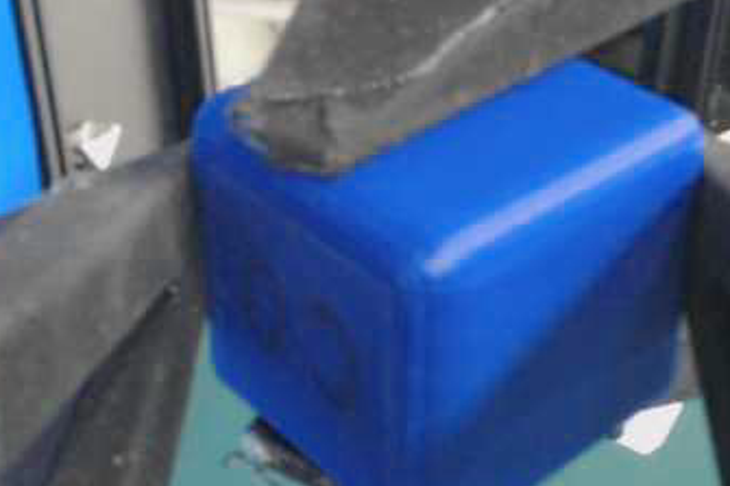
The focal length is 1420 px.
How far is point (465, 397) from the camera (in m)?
0.126
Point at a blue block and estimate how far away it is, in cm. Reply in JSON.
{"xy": [443, 314], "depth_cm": 12.0}
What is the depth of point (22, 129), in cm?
64.4
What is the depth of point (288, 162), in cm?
13.2
